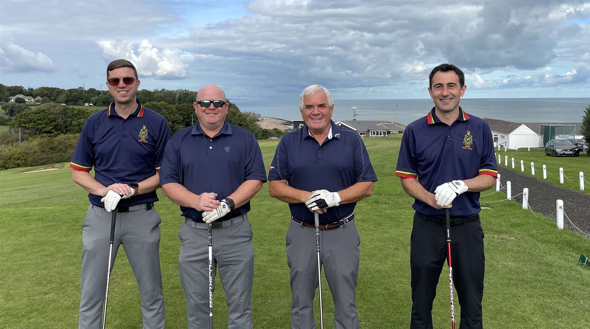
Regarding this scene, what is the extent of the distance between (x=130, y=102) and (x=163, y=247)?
152 inches

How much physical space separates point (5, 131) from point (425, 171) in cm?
8881

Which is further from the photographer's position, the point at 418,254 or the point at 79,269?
the point at 79,269

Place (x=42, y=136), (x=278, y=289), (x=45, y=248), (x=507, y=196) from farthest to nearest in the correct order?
1. (x=42, y=136)
2. (x=507, y=196)
3. (x=45, y=248)
4. (x=278, y=289)

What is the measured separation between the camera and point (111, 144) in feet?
12.8

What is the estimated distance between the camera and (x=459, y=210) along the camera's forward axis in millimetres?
3670

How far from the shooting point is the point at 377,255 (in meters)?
6.63

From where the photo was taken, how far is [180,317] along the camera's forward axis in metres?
4.60

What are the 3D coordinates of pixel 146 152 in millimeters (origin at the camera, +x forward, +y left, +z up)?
(3973, 1376, 107)

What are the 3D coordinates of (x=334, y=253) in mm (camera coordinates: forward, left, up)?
(3697, -338, -764)

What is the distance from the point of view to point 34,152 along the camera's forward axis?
173 ft

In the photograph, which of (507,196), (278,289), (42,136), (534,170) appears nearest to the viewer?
(278,289)

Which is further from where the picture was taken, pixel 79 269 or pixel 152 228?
pixel 79 269

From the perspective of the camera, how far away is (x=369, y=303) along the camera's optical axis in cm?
489

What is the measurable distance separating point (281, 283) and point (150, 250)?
2.08 meters

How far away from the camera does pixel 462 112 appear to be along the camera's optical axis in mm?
3764

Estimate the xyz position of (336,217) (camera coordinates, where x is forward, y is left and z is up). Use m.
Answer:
(3.71, -0.36, -0.46)

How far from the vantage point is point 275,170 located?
12.6 ft

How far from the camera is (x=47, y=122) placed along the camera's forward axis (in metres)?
74.9

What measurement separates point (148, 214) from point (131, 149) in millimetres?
628

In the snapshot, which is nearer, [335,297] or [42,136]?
[335,297]

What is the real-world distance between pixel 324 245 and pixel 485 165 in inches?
61.2

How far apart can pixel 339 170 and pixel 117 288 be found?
3467mm
